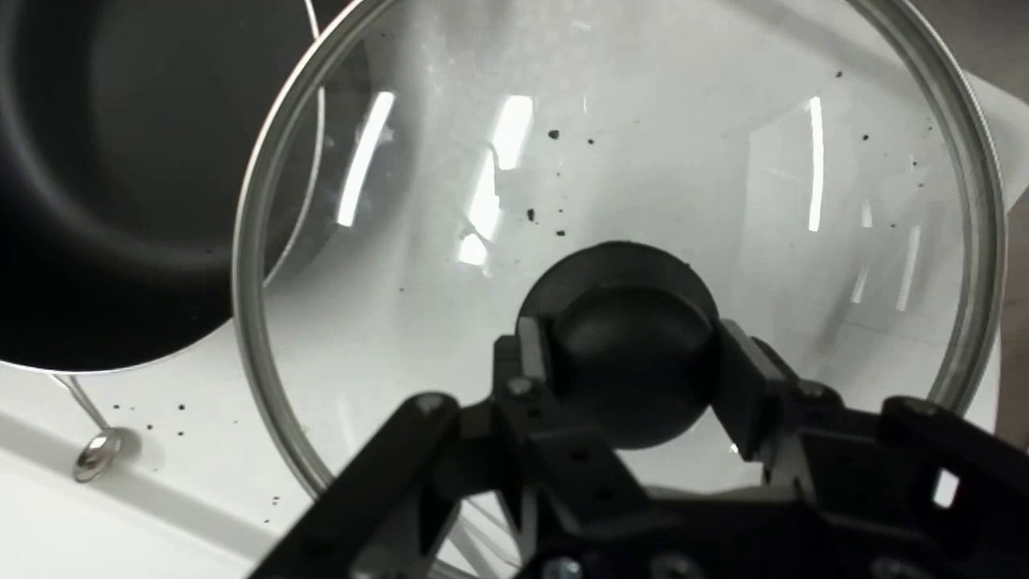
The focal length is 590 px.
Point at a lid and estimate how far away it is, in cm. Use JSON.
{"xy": [744, 133], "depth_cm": 31.9}
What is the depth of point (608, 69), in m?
0.31
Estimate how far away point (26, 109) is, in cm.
33.3
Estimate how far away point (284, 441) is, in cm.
21.5
